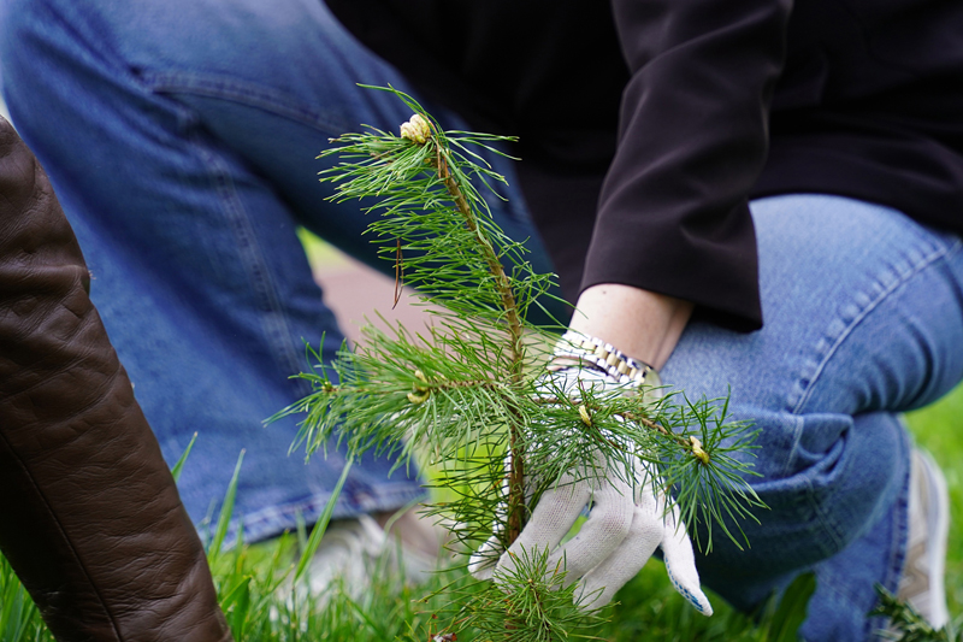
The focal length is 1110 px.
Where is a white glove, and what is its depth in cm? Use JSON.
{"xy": [603, 529], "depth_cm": 49.1}
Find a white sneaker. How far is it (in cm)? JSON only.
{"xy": [926, 542], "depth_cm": 83.2}
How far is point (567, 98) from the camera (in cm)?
74.2
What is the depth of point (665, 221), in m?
0.544
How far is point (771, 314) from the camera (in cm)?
63.1
